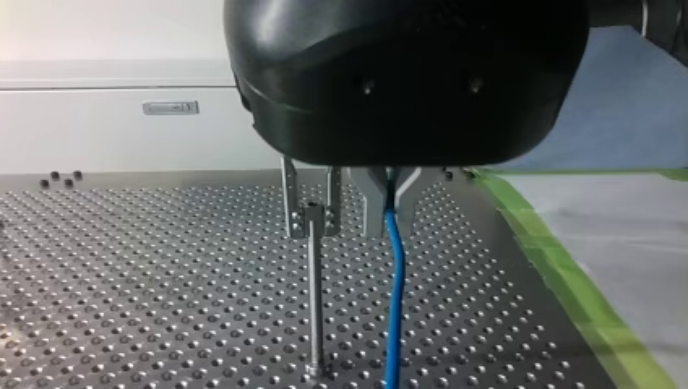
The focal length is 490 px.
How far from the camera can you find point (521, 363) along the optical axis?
344 mm

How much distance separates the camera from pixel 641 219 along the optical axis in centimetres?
57.6

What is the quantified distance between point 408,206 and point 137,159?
1089 mm

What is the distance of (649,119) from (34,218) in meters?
0.932

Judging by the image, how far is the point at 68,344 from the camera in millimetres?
362

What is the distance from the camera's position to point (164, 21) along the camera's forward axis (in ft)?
4.115

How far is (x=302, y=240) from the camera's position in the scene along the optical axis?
1.659 feet

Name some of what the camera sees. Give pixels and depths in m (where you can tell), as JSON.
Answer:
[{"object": "thin blue cable", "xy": [396, 284]}, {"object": "slim metal post", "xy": [313, 308], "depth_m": 0.314}]

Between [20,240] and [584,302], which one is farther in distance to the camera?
[20,240]

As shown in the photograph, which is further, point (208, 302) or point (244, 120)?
point (244, 120)

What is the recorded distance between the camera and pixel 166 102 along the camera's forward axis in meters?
1.088

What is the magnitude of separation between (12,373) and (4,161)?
95.8 cm

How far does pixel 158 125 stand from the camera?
1.104 metres

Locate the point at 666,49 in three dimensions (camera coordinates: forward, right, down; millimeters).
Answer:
(1022, 655, -333)

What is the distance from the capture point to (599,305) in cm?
41.0

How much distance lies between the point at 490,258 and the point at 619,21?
3.116 feet

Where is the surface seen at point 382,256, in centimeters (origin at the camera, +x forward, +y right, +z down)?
(47.6, 3.1, 4.5)
